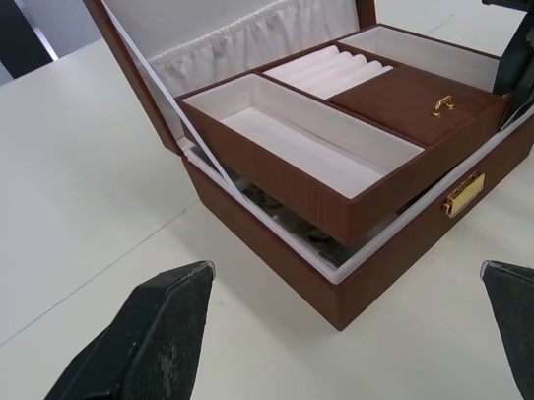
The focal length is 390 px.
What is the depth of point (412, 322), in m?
0.246
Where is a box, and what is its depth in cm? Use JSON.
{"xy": [341, 152], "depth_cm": 23.9}
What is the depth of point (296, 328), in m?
0.254
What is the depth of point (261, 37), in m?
0.315
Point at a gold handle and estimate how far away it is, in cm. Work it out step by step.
Location: (470, 187)
Edge pixels: (445, 213), (483, 174)
Apparent size = √((483 − 445)² + (213 − 174)²) = 54 px
Physical size ≈ 3.6 cm
Distance = focal length × physical size ÷ apparent size = 390 × 3.6 ÷ 54 = 26.0 cm
